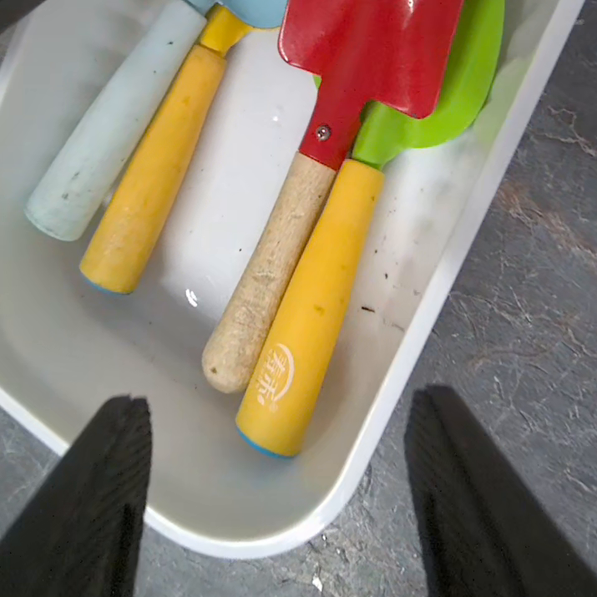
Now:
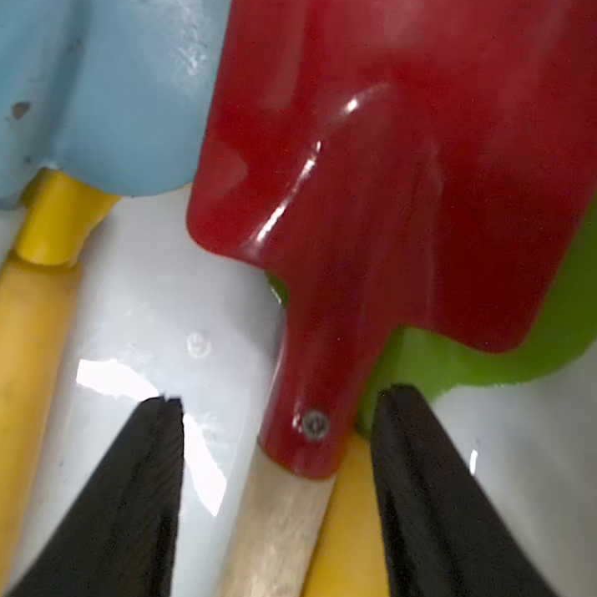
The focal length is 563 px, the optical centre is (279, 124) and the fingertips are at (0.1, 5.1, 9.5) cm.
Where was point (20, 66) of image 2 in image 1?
out of view
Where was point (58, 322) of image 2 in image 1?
[213, 77]
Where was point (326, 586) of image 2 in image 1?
[318, 223]
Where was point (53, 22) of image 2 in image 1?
out of view
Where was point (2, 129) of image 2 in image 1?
out of view
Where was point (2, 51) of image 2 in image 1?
out of view
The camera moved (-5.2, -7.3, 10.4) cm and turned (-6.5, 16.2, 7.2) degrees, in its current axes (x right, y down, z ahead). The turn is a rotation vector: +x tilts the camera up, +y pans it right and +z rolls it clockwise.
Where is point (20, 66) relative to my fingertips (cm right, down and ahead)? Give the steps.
Match in image 1: out of view, so can't triangulate
Estimated depth ≈ 9.9 cm
Right of the camera = (x − centre x) × depth ÷ focal length = (20 − 279) × 9.9 ÷ 563 = -4.6 cm
Down from the camera = (y − centre y) × depth ÷ focal length = (66 − 124) × 9.9 ÷ 563 = -1.0 cm
Offset = (right, down, depth) − fingertips = (-4.6, -1.0, 9.9) − (0.1, 5.1, 9.5) = (-4.7, -6.1, 0.4) cm
Between the fingers? no
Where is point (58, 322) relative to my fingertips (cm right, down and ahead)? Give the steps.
Match in image 1: (213, 77)
Lens distortion: small
Corrected for the turn = (213, 77) rotated by (6.5, -16.2, -7.2) degrees = (29, 25)
Disparity in y = 25 − 322 = -297 px
Pixels from centre = 25 − 124 = -99 px
Depth = (focal length × move down − pixels from centre × move ahead) ÷ disparity = (563 × (-7.3) − (-99) × 10.4) ÷ (-297) = (-4109.9 − (-1029.6)) ÷ (-297) = -3080.3 ÷ (-297) = 10.4 cm
Right of the camera ≈ -4.1 cm
Down from the camera ≈ 3.4 cm
Offset = (right, down, depth) − fingertips = (-4.1, 3.4, 10.4) − (0.1, 5.1, 9.5) = (-4.2, -1.7, 0.9) cm
Between the fingers? maybe
